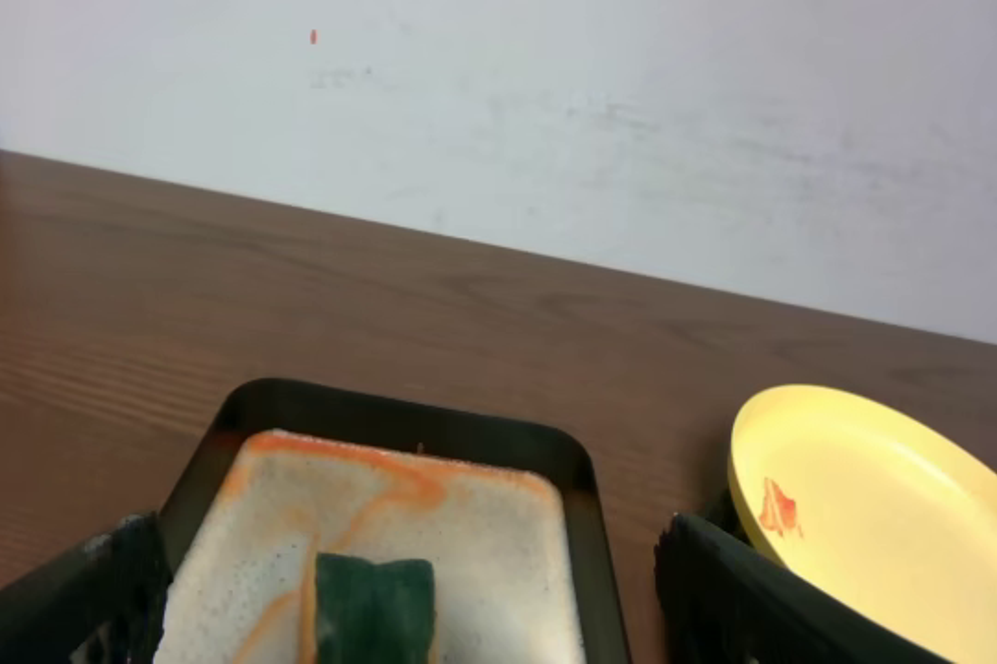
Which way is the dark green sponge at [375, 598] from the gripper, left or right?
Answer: left
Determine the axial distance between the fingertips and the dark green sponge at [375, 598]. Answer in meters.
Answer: 0.092
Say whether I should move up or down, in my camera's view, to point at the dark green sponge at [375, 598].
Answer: down
